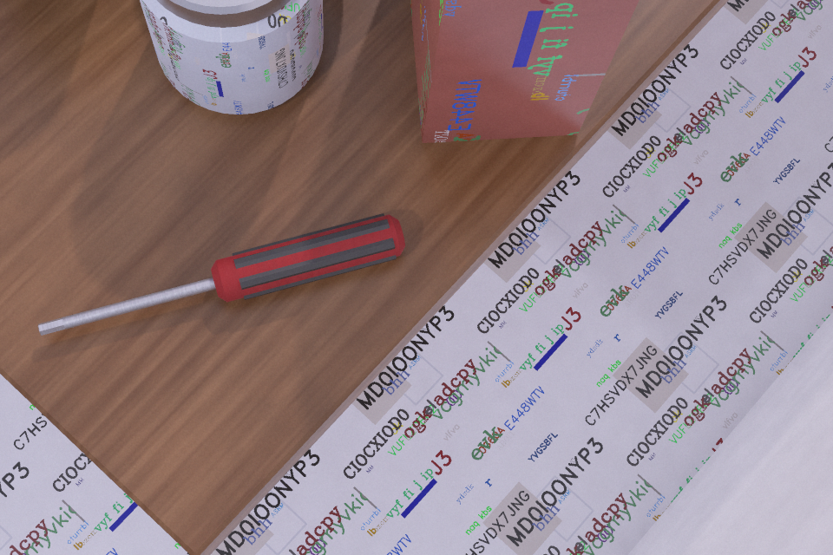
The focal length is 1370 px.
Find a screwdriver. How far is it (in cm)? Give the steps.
Pixel: (272, 267)
Endpoints: (39, 330), (402, 232)
Apparent size = sqrt((402 - 39)**2 + (330 - 232)**2) = 376 px
Real size ~ 15.2 cm
Depth = focal length * real size / apparent size = 1370 * 15.2 / 376 = 55.4 cm
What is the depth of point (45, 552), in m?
1.35
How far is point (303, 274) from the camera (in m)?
0.56
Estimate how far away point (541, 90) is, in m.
0.55
